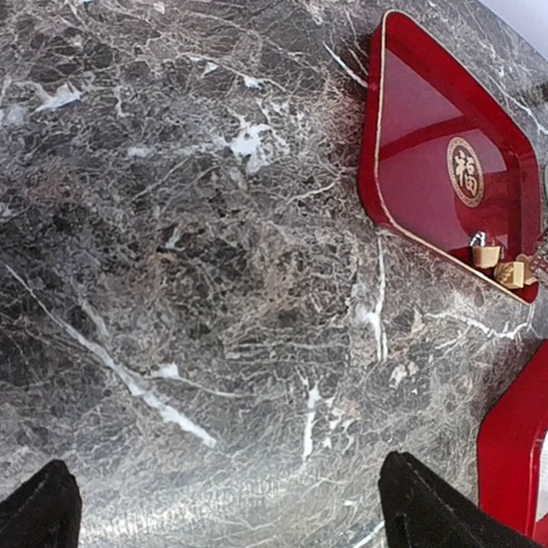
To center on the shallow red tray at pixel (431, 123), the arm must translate right.
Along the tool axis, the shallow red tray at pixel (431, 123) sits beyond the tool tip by 22.0 cm.
